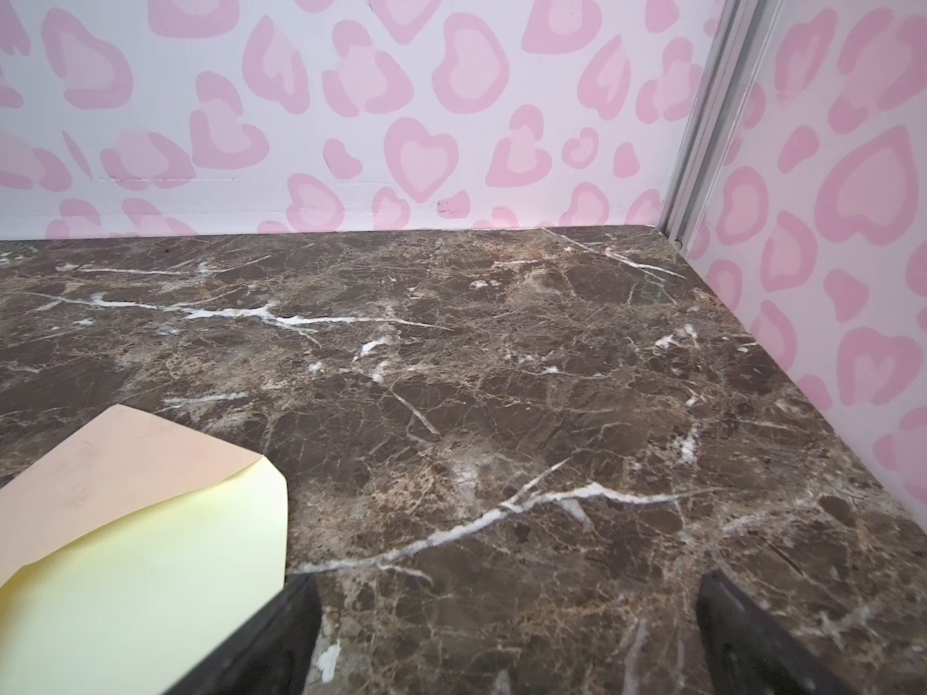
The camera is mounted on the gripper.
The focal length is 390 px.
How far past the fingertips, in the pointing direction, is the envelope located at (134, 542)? about 2.3 inches
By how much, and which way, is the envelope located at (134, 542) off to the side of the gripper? 6.5 inches to the left
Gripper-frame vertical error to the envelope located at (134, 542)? 2.5 inches down
